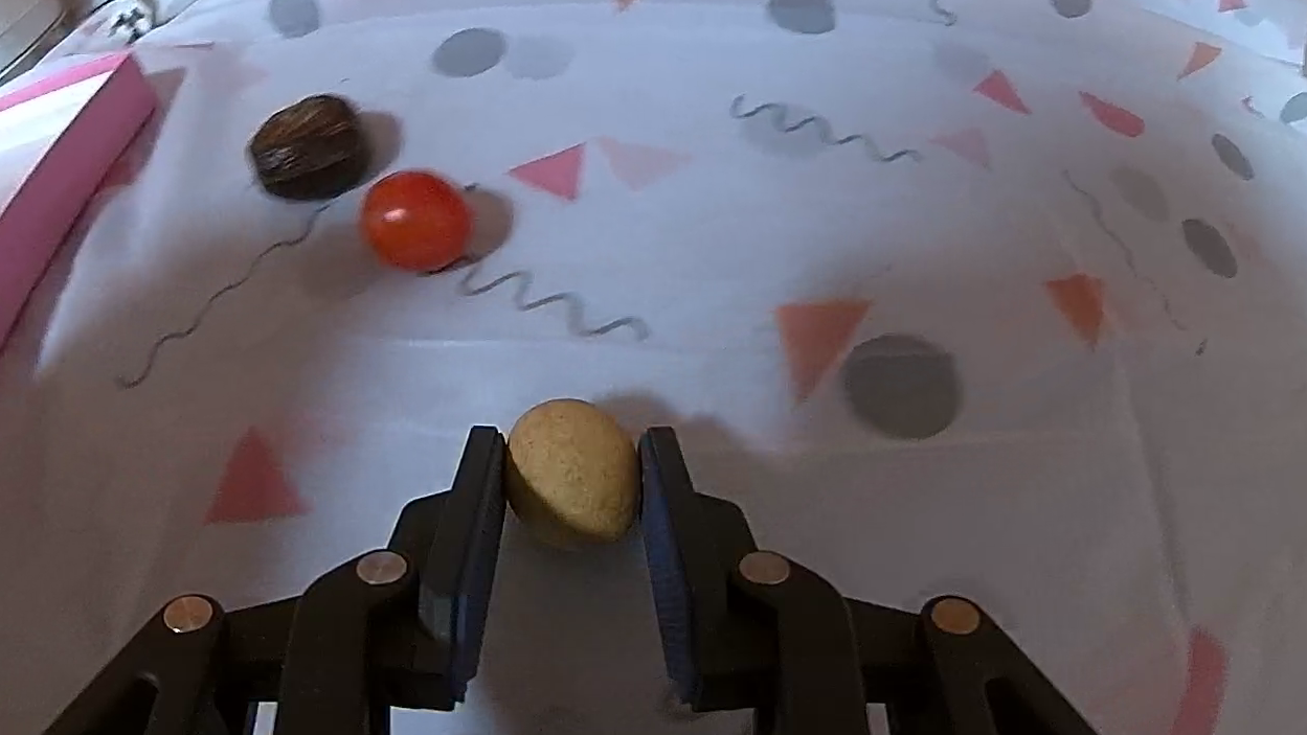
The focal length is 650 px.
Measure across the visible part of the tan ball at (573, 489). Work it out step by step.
Real size ≈ 2.7 cm
Endpoints: (569, 399), (576, 546)
Apparent size = sqrt((576 - 569)^2 + (546 - 399)^2) = 147 px
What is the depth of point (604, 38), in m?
0.246
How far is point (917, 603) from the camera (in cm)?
10.2
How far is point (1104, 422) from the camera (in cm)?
11.8
